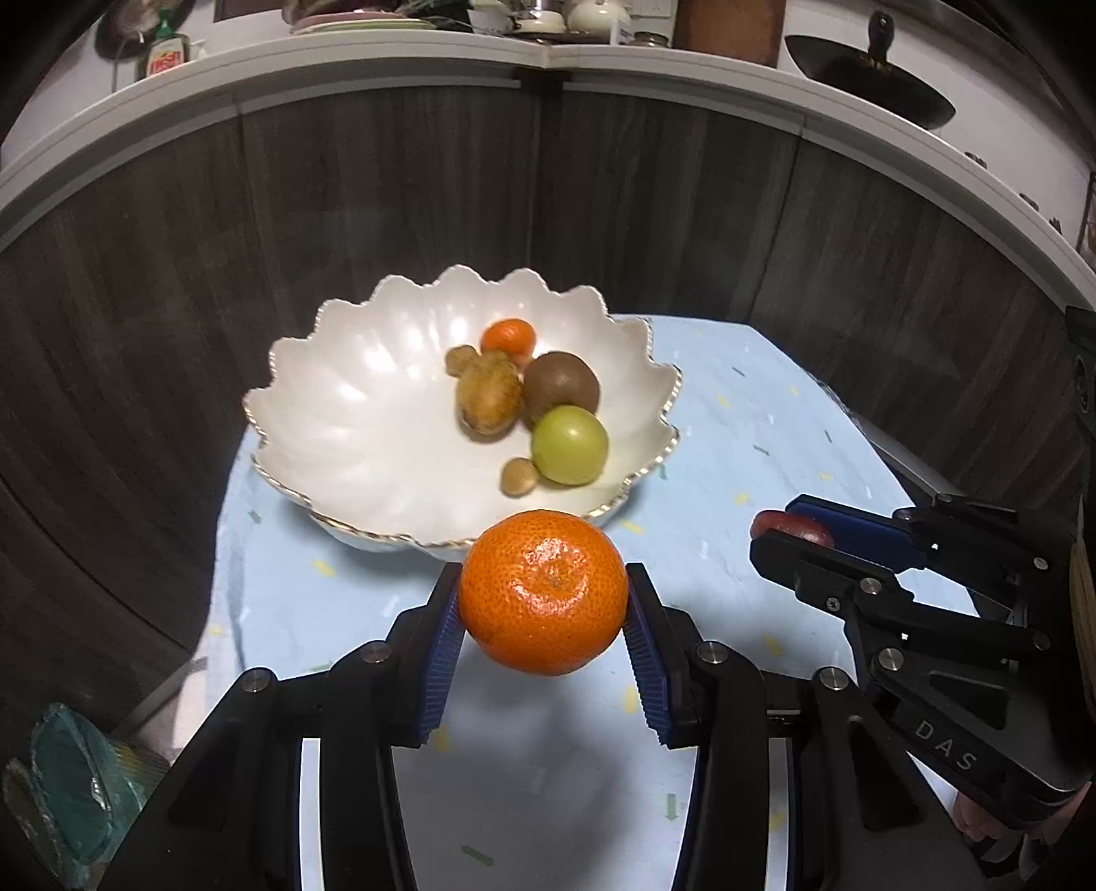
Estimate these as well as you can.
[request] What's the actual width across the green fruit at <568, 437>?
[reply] Close to 4.6 cm.
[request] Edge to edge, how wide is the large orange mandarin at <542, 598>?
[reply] Looks like 4.2 cm.
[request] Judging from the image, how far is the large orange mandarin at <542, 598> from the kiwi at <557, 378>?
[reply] They're about 20.1 cm apart.
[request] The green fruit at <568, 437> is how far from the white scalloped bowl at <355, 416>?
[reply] Straight line: 16.7 cm.
